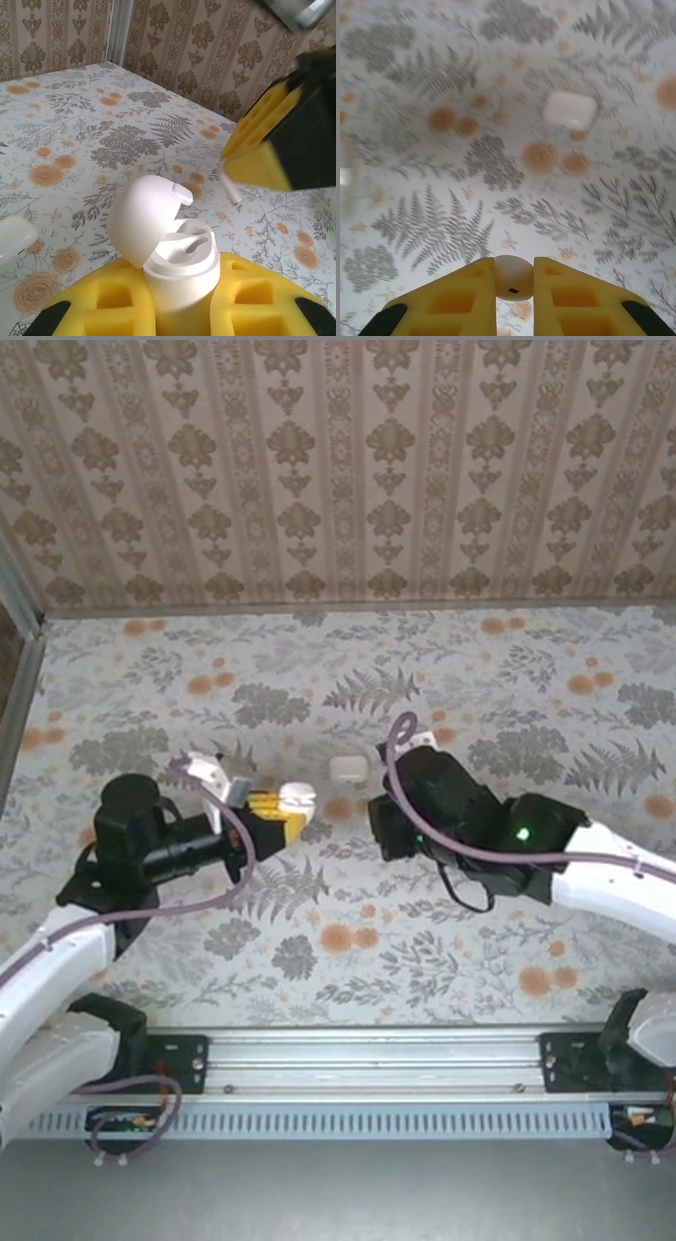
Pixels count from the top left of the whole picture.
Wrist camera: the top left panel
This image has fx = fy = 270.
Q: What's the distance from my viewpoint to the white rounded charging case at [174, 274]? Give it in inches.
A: Around 2.6 inches
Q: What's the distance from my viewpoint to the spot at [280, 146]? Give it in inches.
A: Around 5.6 inches
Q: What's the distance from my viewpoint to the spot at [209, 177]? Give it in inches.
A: Around 19.6 inches
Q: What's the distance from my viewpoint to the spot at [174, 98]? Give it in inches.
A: Around 29.1 inches
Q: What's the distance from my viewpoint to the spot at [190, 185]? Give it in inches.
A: Around 18.2 inches
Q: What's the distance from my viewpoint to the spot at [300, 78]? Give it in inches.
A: Around 6.4 inches
